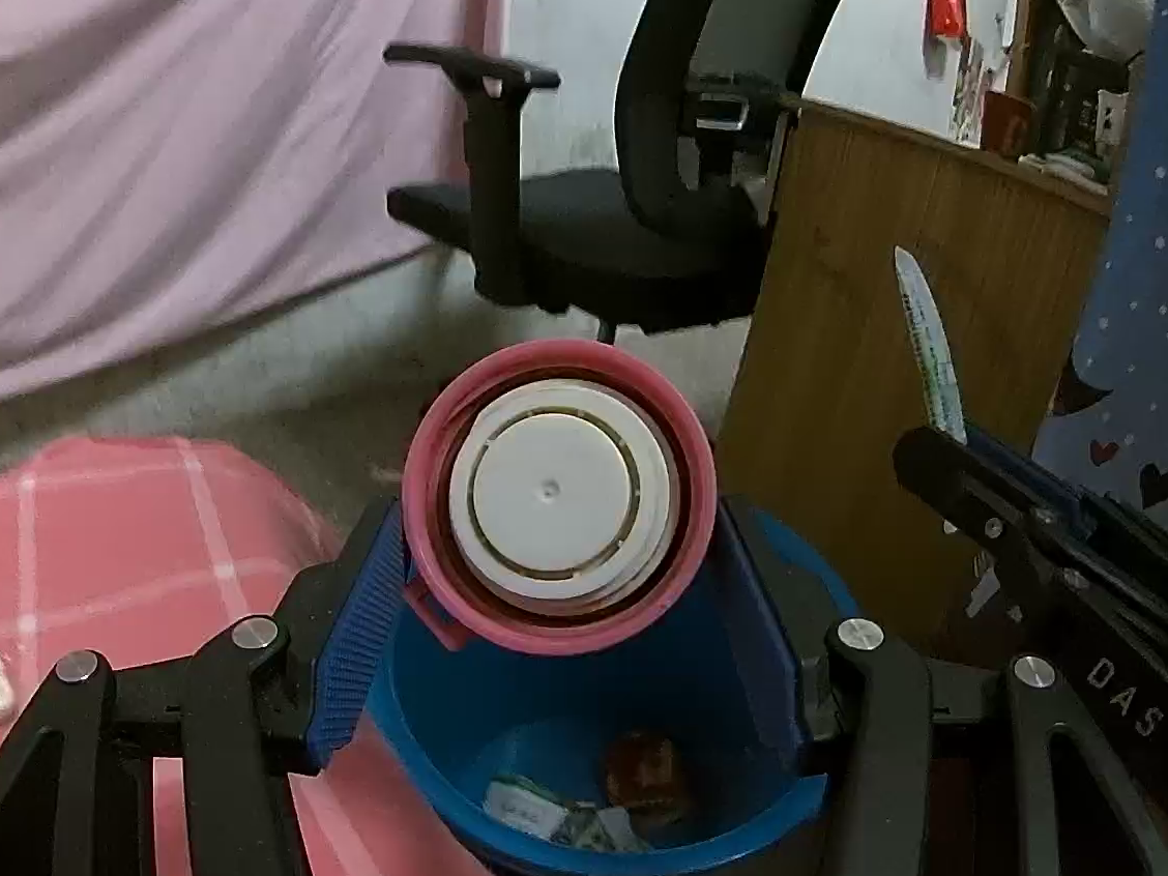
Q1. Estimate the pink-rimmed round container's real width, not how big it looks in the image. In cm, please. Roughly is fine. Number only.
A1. 6

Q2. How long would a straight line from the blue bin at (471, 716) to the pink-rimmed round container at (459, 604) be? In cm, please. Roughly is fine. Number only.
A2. 39

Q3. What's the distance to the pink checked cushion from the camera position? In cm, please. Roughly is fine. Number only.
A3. 24

